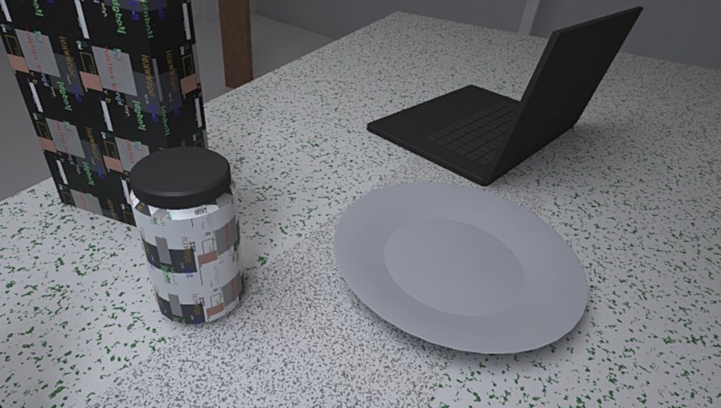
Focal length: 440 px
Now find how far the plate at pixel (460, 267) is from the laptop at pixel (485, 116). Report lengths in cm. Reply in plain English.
Somewhere around 41.7 cm.
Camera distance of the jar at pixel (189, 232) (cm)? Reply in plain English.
That's 31.8 cm.
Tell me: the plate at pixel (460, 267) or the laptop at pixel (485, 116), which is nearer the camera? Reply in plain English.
The plate is closer.
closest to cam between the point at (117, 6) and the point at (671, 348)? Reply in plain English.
the point at (117, 6)
